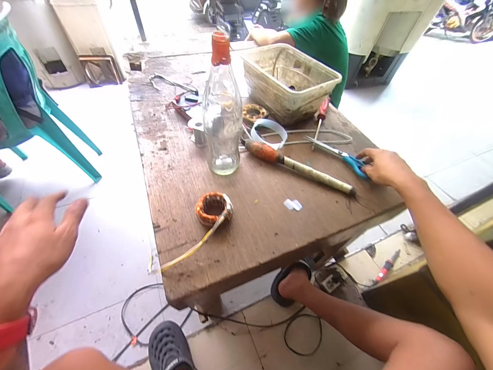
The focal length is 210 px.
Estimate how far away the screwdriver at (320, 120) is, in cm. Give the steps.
Opposite edges: (328, 97), (311, 149)
Actual size parallel to the image plane ≈ 16.7 cm
Size in the image = √((328 − 311)² + (149 − 97)²) = 55 px
Distance = focal length × actual size ÷ size in the image = 210 × 16.7 ÷ 55 = 63.8 cm
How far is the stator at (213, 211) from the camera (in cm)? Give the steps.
Opposite edges: (195, 209), (233, 209)
Actual size parallel to the image plane ≈ 7.8 cm
Size in the image = 233 − 195 = 38 px
Distance = focal length × actual size ÷ size in the image = 210 × 7.8 ÷ 38 = 43.1 cm
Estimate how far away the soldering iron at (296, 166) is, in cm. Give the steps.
Opposite edges: (245, 143), (354, 196)
Actual size parallel to the image plane ≈ 30.6 cm
Size in the image = √((354 − 245)² + (196 − 143)²) = 121 px
Distance = focal length × actual size ÷ size in the image = 210 × 30.6 ÷ 121 = 53.1 cm
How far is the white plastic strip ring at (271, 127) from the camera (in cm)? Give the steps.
Opposite edges: (252, 126), (286, 140)
Actual size parallel to the image plane ≈ 10.3 cm
Size in the image = √((286 − 252)² + (140 − 126)²) = 37 px
Distance = focal length × actual size ÷ size in the image = 210 × 10.3 ÷ 37 = 58.5 cm
